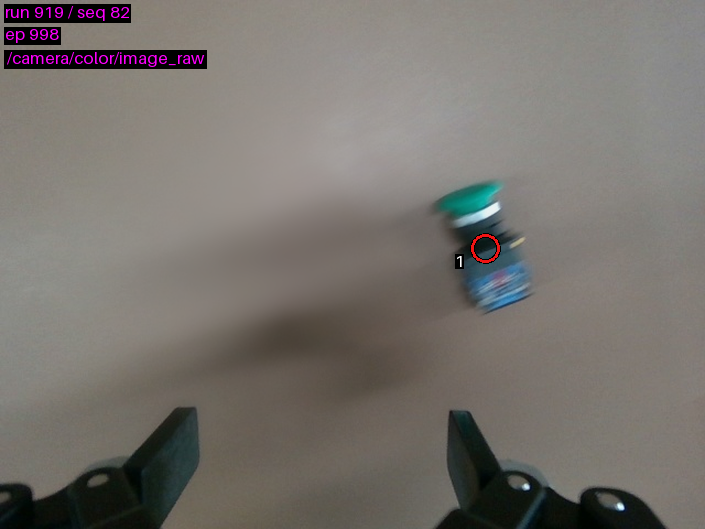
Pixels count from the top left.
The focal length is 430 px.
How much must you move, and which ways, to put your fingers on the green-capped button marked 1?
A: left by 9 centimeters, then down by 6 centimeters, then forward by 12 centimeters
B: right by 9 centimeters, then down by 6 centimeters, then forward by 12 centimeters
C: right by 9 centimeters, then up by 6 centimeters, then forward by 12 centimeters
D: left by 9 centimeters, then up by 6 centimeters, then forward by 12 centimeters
C: right by 9 centimeters, then up by 6 centimeters, then forward by 12 centimeters

